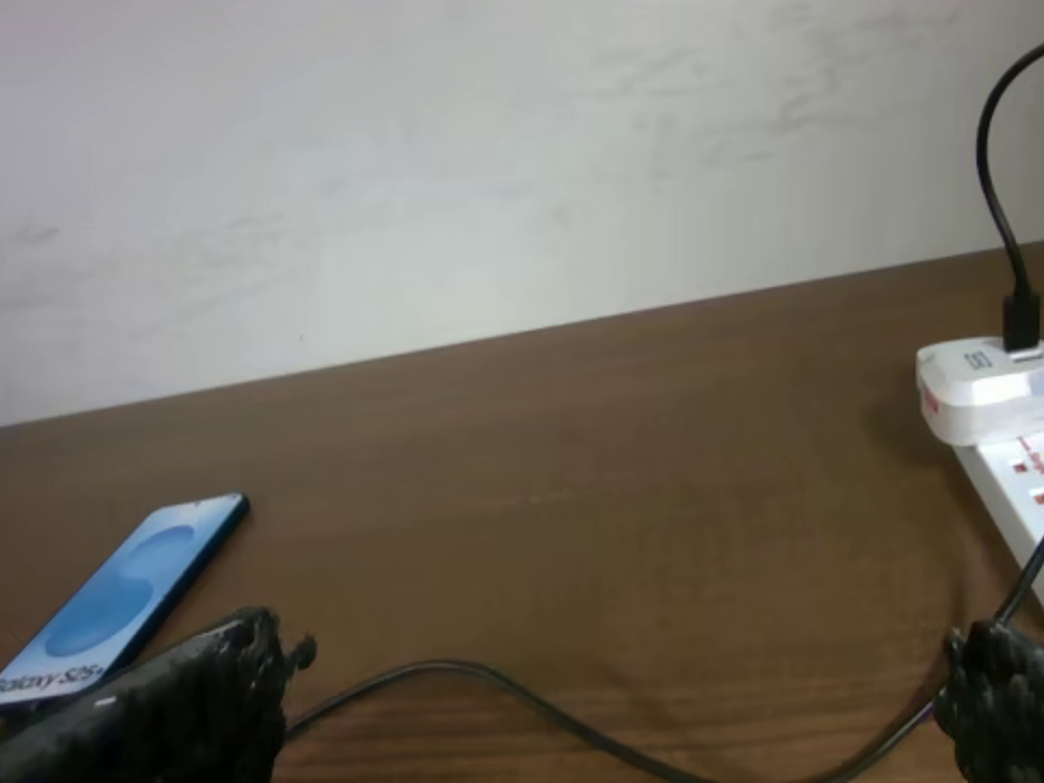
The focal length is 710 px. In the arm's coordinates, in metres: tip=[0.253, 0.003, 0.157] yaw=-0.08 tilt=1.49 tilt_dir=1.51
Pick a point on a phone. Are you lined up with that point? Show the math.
Phone: pixel (103, 623)
Where the gripper would land if lowered straight down: below the image
Error right in the image ≈ -0.332 m
Error up in the image ≈ 0.205 m
Image right, in the arm's axes = (cos(yaw), sin(yaw)) = (cos(-0.08), sin(-0.08)) = (0.997, -0.080)
Image up, in the arm's axes = (-sin(yaw), cos(yaw)) = (0.080, 0.997)
Move = error right × image right + error up × image up = -0.332 × (0.997, -0.080) + 0.205 × (0.080, 0.997) = (-0.315, 0.231) m
New position = tip + move = (0.253, 0.003) + (-0.315, 0.231) = (-0.062, 0.234) m
Distance to move = √((-0.315)² + 0.231²) = 0.391 m
Lined up (within 0.02 m)? 0.391 ≥ 0.02, so no
